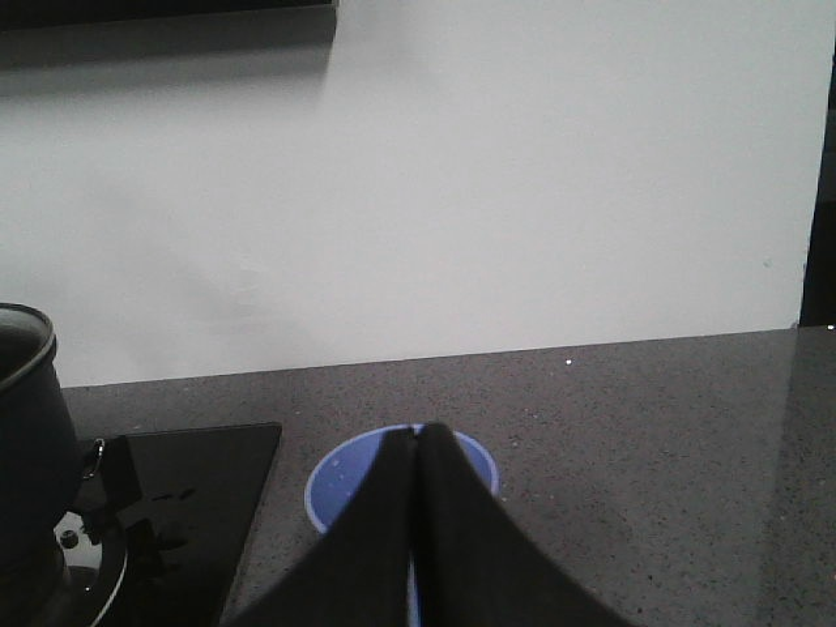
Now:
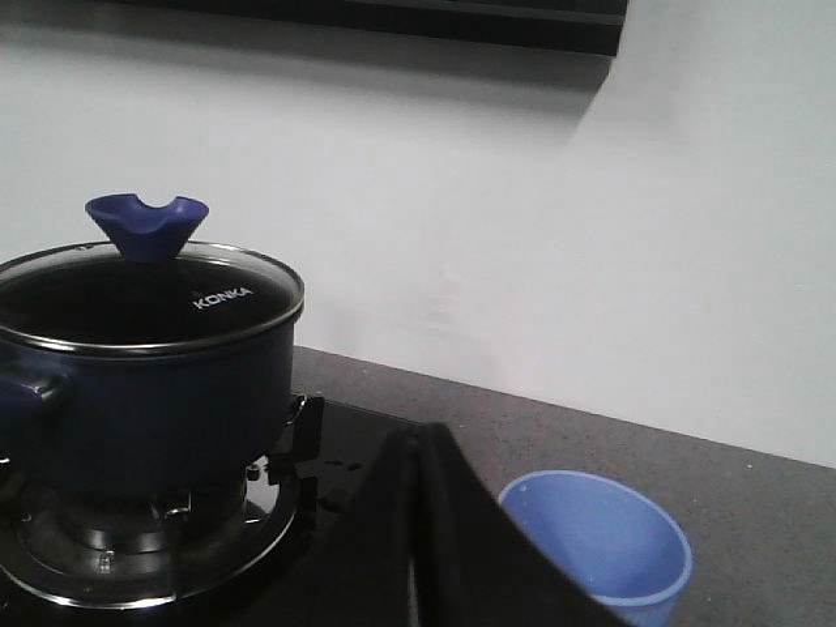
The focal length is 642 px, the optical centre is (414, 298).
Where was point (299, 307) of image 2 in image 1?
[51, 346]
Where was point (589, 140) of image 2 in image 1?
[340, 95]
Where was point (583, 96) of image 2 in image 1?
[317, 50]
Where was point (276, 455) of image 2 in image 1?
[92, 511]
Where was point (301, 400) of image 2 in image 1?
[98, 446]
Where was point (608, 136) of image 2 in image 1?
[356, 87]
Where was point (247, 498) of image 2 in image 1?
[69, 568]
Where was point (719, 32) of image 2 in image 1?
out of view
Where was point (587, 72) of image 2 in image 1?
[316, 26]
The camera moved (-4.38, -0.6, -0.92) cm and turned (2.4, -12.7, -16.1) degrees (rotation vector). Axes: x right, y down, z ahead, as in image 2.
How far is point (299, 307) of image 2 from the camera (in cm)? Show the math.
Match in image 1: (51, 346)
Lens distortion: small
Corrected for the turn = (51, 346) rotated by (-2.4, 12.7, 16.1) degrees = (216, 293)
Disparity in x = 216 - 299 = -83 px
Pixels from centre = 216 - 414 = -198 px
Depth = (focal length * move right - pixels from centre * move ahead) / disparity = (642 * (-4.38) - (-198) * (-0.92)) / (-83) = (-2811.96 - 182.16) / (-83) = -2994.12 / (-83) = 36.1 cm
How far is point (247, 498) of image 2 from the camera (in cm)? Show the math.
Match in image 1: (69, 568)
Lens distortion: small
Corrected for the turn = (69, 568) rotated by (-2.4, 12.7, 16.1) degrees = (173, 492)
Disparity in x = 173 - 247 = -74 px
Pixels from centre = 173 - 414 = -241 px
Depth = (focal length * move right - pixels from centre * move ahead) / disparity = (642 * (-4.38) - (-241) * (-0.92)) / (-74) = (-2811.96 - 221.72) / (-74) = -3033.68 / (-74) = 41.0 cm
